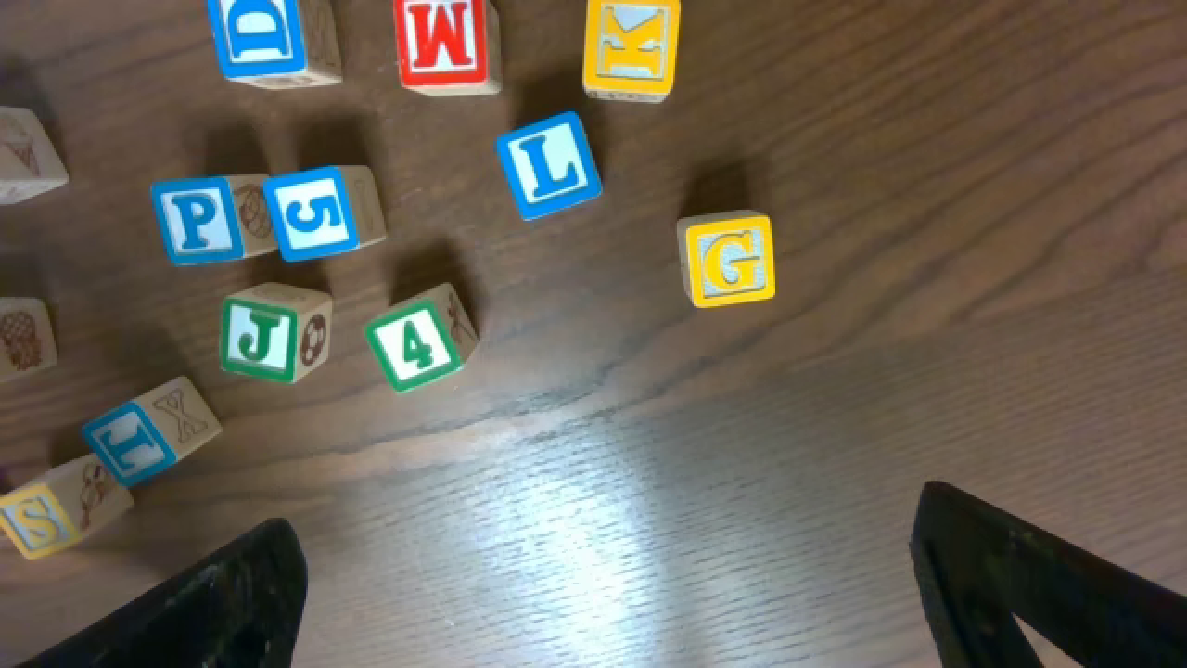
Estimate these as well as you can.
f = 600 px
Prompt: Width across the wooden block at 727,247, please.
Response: Around 3 centimetres

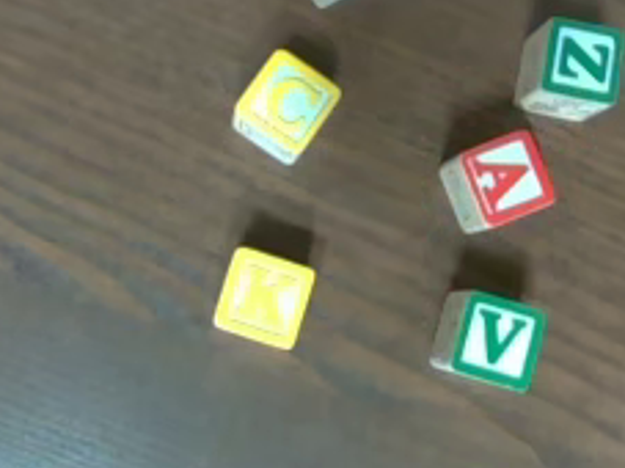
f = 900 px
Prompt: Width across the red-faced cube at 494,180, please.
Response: Around 4 centimetres

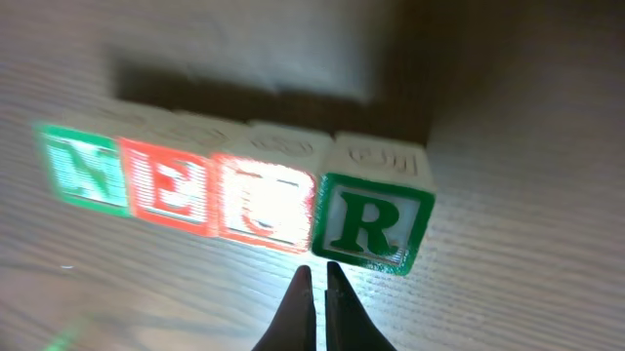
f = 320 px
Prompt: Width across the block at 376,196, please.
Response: Around 3 centimetres

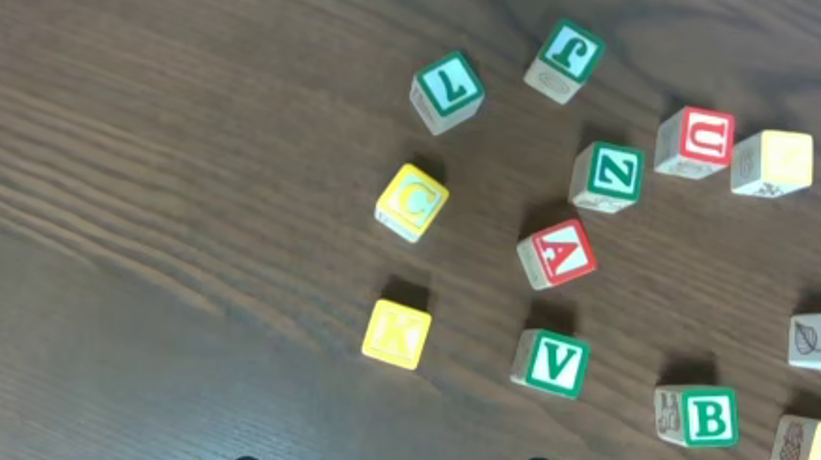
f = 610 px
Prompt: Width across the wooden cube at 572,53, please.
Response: Around 3 centimetres

